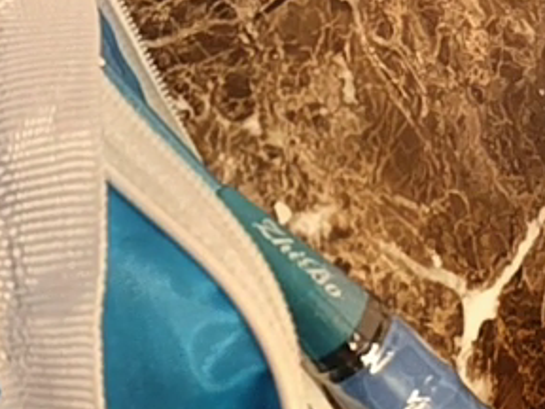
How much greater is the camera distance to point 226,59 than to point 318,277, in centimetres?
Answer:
3.1
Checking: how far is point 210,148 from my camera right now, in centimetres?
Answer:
16.6
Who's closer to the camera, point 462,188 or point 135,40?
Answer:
point 135,40
